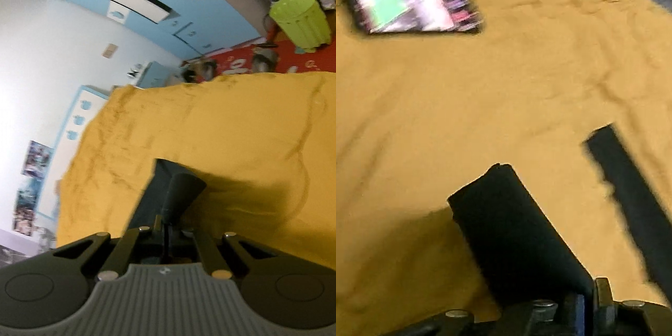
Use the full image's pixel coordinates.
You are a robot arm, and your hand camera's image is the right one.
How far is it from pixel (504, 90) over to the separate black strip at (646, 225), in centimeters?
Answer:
21.0 cm
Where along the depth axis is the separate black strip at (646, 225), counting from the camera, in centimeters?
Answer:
40.3 cm
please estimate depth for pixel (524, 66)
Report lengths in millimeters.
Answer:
384 mm
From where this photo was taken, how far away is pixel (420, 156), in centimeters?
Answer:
22.7 cm
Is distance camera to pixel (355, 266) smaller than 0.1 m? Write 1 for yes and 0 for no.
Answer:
0
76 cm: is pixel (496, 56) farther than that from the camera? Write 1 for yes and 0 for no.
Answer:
0
